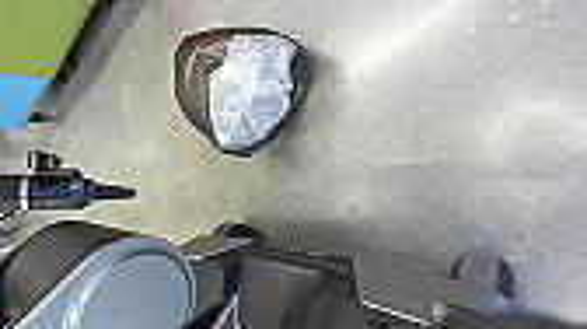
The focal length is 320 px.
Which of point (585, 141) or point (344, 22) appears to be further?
point (344, 22)

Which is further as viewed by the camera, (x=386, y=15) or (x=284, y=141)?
(x=284, y=141)

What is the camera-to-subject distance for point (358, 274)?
1.561 feet

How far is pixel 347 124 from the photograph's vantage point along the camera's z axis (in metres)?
0.705

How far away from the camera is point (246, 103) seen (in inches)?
26.61

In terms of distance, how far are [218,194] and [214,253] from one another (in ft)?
1.166

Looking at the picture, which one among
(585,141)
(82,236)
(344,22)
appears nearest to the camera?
(82,236)

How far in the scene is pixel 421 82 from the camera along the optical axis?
0.615m

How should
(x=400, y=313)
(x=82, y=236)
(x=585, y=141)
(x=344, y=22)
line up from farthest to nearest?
(x=344, y=22) > (x=585, y=141) > (x=400, y=313) > (x=82, y=236)

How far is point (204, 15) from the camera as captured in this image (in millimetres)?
987

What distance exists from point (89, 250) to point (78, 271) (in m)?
0.018

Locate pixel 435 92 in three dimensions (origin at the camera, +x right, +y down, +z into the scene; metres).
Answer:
(0.270, -0.136, 0.601)

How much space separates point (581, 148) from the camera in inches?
18.79

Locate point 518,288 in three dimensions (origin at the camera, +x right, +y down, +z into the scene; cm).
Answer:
(37.6, 20.7, 52.5)

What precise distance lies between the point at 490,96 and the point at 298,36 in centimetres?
44.6

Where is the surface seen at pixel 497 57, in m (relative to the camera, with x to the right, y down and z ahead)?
(0.350, -0.182, 0.539)

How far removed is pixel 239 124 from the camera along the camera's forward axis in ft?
2.248

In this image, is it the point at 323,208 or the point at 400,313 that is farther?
the point at 323,208

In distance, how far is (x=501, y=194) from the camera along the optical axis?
0.540 meters

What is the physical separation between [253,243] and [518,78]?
0.570 meters

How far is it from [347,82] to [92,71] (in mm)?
1361

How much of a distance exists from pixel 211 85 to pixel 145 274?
446 mm

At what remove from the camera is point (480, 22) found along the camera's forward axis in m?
0.553
